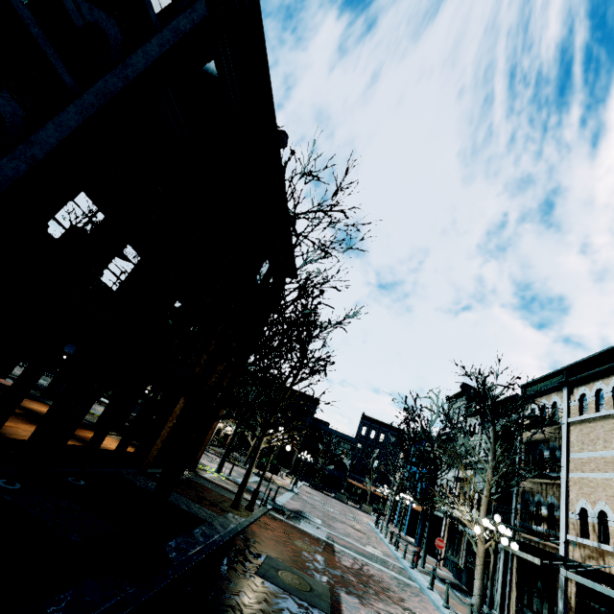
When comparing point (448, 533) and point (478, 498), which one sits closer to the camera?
point (478, 498)

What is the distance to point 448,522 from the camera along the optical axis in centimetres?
2397

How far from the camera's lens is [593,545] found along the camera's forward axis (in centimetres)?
1172

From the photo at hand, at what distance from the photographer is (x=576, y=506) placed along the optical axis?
43.2 ft

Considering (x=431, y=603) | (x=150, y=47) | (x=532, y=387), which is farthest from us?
(x=532, y=387)

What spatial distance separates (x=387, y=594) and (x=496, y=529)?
4.58 metres

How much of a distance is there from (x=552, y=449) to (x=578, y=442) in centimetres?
191

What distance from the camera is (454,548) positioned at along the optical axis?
73.4 ft

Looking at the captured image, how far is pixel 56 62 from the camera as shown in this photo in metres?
4.97

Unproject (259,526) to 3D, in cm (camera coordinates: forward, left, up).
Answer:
(1249, 193, -892)

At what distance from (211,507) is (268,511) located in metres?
5.25

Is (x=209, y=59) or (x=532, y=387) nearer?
(x=209, y=59)

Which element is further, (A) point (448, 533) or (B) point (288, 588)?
(A) point (448, 533)

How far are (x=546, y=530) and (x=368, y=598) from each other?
10.2 meters

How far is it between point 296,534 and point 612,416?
47.2 ft

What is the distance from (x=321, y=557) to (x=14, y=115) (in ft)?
50.7

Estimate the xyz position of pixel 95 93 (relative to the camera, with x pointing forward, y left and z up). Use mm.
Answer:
(5602, 3860, 3895)

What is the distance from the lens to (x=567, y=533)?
1307 cm

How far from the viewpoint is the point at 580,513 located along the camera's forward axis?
1288 centimetres

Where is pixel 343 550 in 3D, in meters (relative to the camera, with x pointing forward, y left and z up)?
(14.72, -1.77, -11.66)

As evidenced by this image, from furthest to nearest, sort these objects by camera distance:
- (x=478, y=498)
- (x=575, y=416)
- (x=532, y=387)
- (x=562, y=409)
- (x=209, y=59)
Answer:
(x=478, y=498)
(x=532, y=387)
(x=562, y=409)
(x=575, y=416)
(x=209, y=59)

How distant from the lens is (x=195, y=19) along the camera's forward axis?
7.13m

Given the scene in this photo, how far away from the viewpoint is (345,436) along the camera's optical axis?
52281mm
